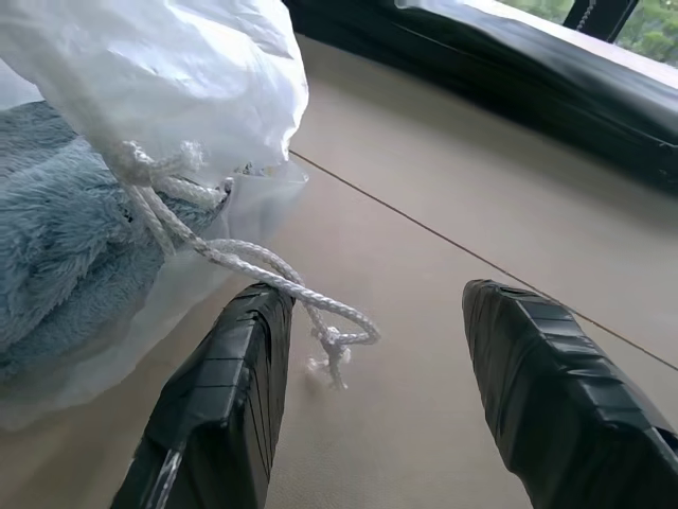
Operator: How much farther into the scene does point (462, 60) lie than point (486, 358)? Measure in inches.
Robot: ~8.5 in
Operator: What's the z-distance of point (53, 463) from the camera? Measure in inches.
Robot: ~4.7 in
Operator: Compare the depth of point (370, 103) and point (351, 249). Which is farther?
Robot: point (370, 103)
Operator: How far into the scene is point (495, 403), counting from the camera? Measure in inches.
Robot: ~3.1 in
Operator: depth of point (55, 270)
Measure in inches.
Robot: ~3.3 in
